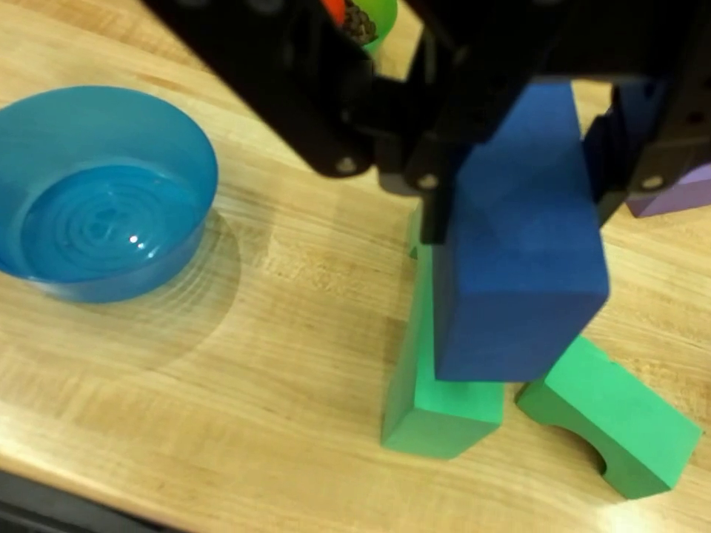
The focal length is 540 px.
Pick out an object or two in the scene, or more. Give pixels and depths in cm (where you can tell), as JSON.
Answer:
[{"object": "translucent blue bowl", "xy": [116, 223]}, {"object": "smaller green arch", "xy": [618, 414], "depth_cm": 25.9}, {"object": "blue rectangular block", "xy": [523, 297]}]

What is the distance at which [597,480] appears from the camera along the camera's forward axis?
0.938ft

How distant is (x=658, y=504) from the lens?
0.923ft

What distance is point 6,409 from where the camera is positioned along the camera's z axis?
0.909 feet

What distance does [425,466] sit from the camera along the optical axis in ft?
0.914

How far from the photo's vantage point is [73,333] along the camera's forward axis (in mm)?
300
